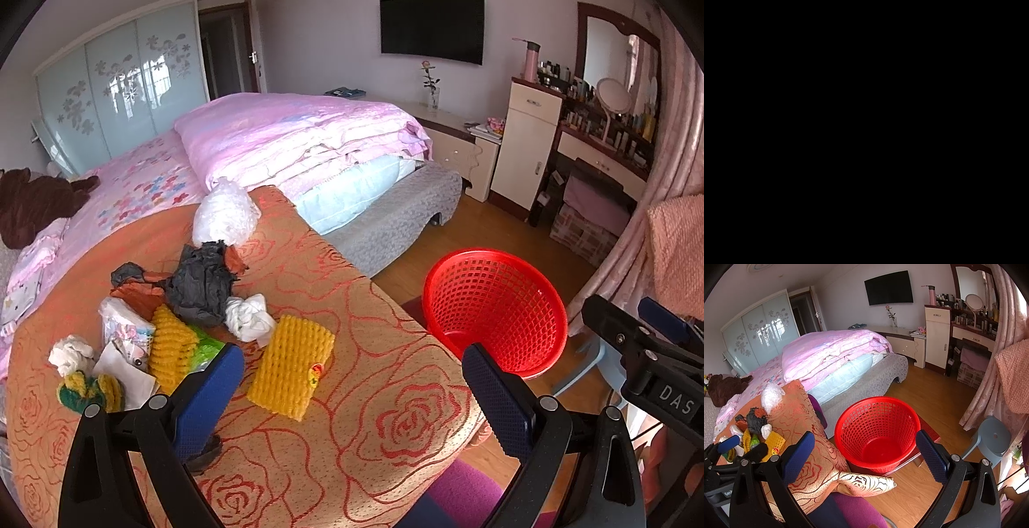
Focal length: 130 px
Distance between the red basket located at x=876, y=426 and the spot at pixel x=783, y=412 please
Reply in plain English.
Just about 31.0 centimetres.
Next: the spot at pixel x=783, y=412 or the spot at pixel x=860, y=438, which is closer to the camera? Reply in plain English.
Pretty sure it's the spot at pixel x=783, y=412.
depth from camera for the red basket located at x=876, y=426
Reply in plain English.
Roughly 42.2 centimetres from the viewpoint.
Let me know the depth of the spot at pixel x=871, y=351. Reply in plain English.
Roughly 98.6 centimetres.
